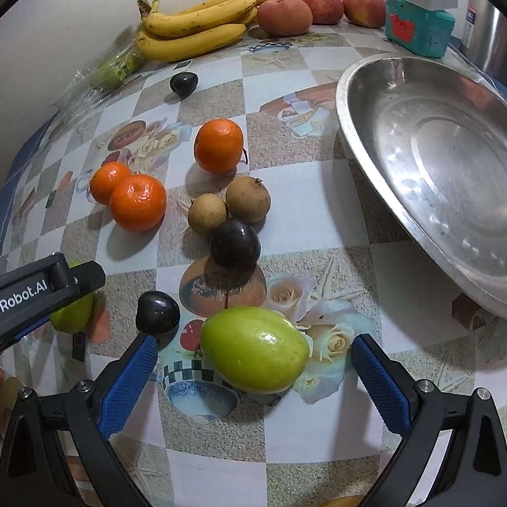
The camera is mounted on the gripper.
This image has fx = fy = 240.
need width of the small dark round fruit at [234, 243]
2.6 cm
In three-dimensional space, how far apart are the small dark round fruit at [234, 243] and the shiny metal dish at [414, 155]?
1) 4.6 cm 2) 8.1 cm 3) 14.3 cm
3)
